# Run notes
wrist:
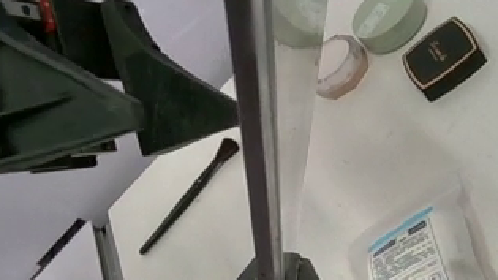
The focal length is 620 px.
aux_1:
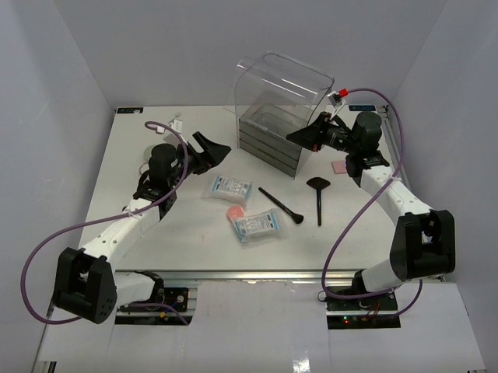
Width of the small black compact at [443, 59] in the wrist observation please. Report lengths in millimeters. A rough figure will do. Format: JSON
{"result_mm": 65}
